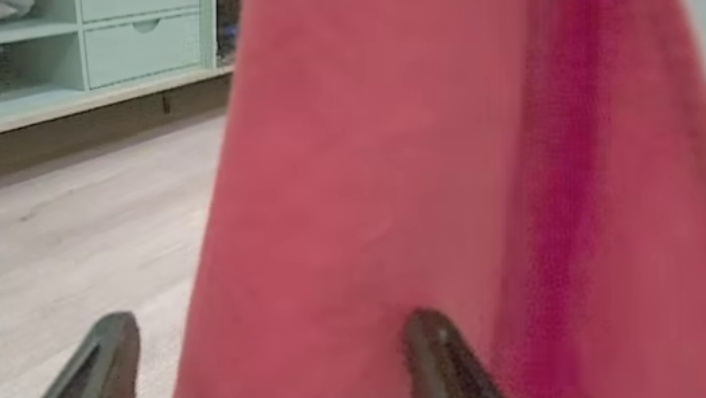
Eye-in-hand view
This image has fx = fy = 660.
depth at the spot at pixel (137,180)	1.59 metres.
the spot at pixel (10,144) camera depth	1.76 metres.
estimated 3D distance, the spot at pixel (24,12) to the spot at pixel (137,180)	0.46 metres.
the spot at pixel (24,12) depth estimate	1.48 metres.
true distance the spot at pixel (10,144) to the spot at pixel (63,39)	0.41 metres.
